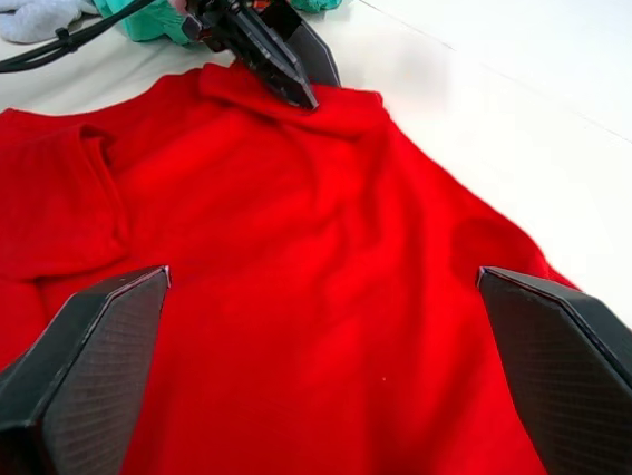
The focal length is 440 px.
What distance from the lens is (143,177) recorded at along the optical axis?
240mm

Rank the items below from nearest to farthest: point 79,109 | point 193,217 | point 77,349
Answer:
point 77,349
point 193,217
point 79,109

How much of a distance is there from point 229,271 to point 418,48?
246mm

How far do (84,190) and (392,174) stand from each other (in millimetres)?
165

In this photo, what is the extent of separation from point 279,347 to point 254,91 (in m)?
0.175

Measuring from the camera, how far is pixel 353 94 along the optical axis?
27.9 cm

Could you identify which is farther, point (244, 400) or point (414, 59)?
point (414, 59)

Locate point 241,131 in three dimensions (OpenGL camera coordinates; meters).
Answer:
(-0.046, 0.066, -0.269)

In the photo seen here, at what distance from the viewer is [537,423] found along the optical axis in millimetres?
79

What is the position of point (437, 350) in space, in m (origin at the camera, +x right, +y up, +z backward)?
(0.046, -0.043, -0.167)

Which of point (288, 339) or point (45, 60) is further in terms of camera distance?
point (45, 60)

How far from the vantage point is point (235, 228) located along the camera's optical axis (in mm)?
215

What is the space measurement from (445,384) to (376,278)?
53 millimetres

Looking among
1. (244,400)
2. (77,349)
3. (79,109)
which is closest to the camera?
(77,349)

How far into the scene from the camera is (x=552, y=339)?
7.5 cm

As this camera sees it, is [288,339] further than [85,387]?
Yes

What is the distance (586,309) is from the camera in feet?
0.233

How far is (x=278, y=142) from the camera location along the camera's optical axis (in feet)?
0.859

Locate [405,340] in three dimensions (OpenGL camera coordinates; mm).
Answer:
(35, -40, -171)

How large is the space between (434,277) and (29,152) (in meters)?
0.239

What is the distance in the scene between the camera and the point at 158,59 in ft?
1.146

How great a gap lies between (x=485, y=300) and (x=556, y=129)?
0.196 meters

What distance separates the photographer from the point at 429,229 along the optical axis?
208 mm
